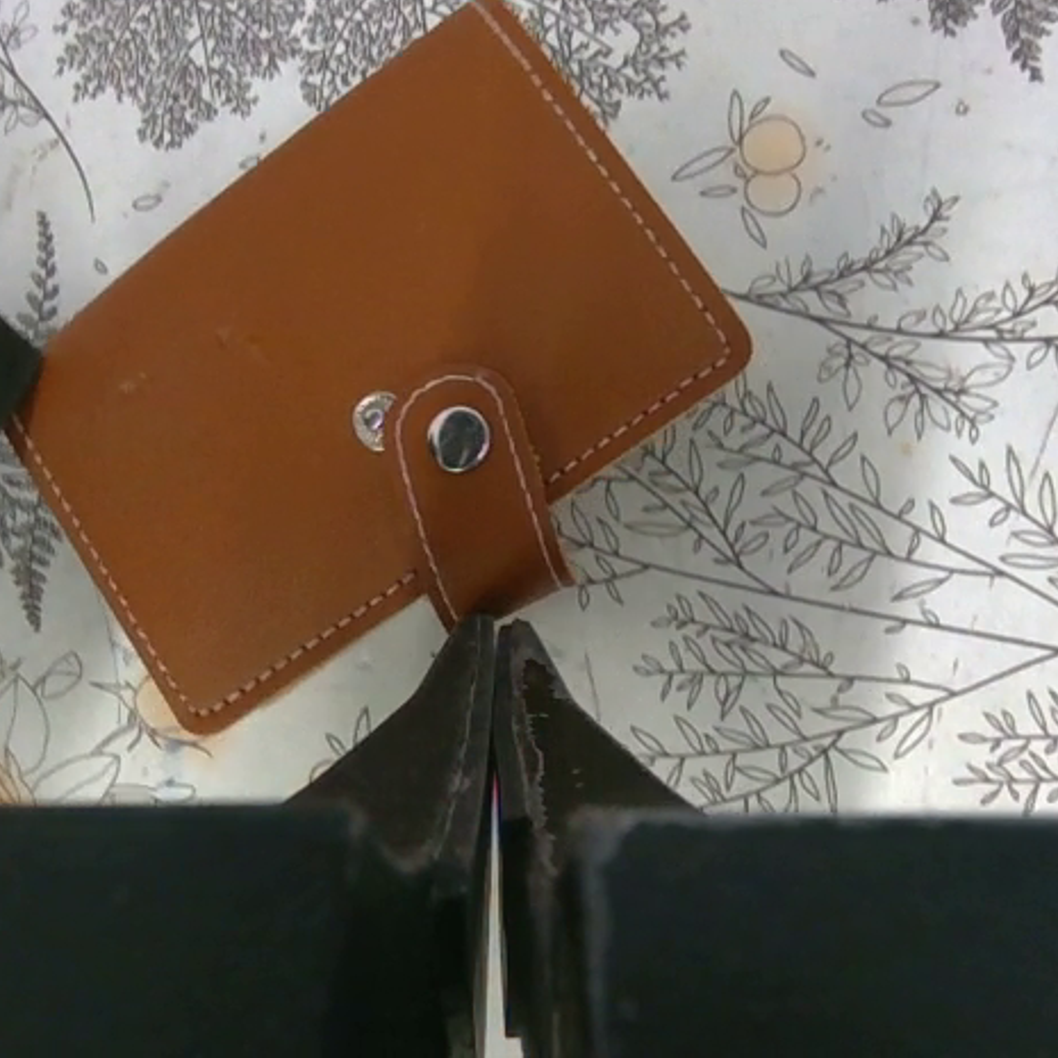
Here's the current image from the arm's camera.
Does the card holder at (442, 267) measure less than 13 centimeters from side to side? Yes.
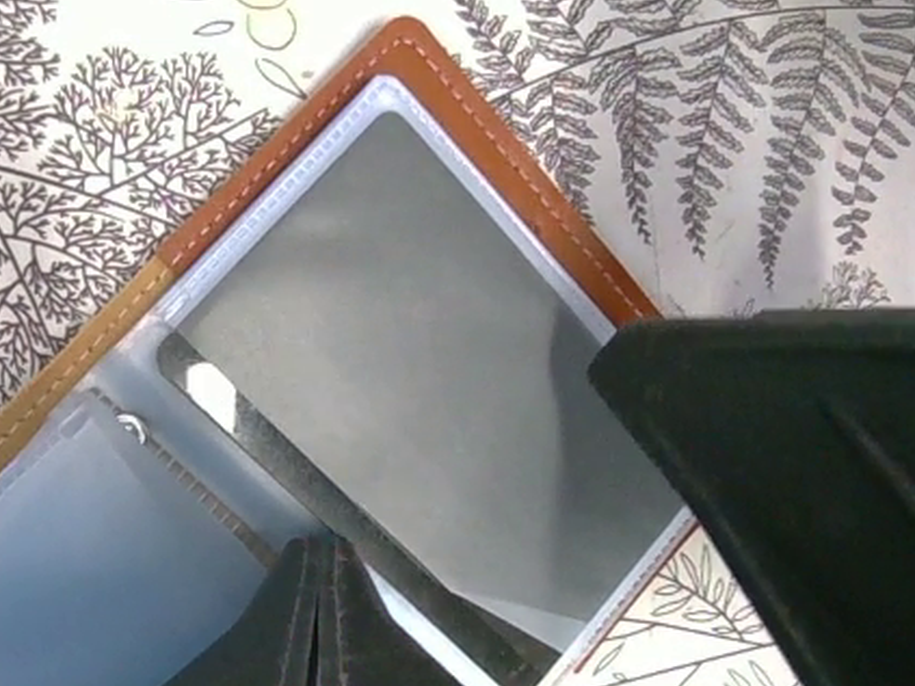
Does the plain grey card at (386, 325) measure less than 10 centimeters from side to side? Yes.
